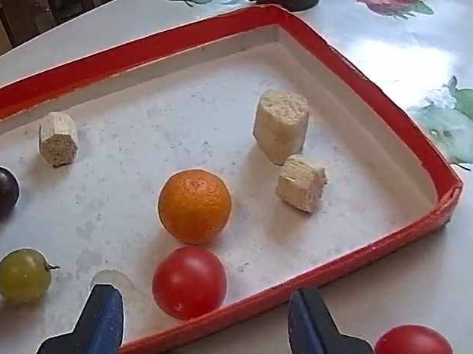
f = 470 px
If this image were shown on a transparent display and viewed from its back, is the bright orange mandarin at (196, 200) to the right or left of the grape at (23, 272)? left
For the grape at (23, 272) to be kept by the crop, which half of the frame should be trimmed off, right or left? right
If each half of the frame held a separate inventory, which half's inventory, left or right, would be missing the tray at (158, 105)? right
